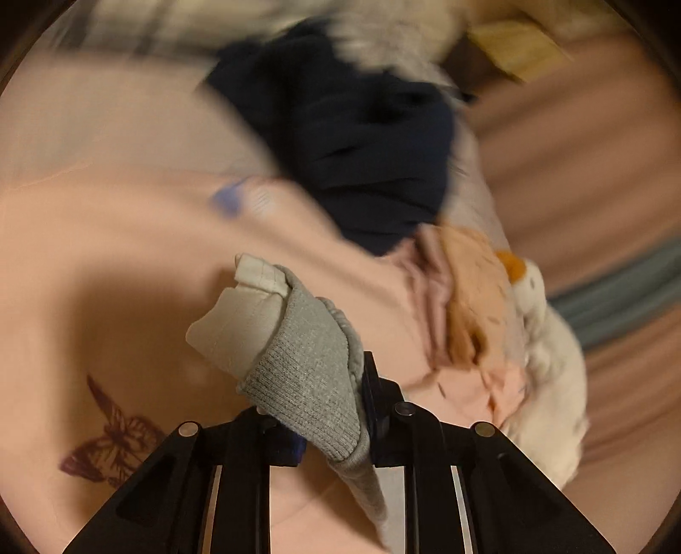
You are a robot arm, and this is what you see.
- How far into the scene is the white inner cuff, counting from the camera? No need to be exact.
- The white inner cuff sits about 87 mm away.
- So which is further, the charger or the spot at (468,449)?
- I don't see the charger anywhere in the frame.
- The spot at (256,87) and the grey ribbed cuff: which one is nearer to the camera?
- Should be the grey ribbed cuff.
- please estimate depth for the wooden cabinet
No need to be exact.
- I can't tell, because I don't see any wooden cabinet.
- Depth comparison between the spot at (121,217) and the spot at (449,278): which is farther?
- That would be the spot at (449,278).
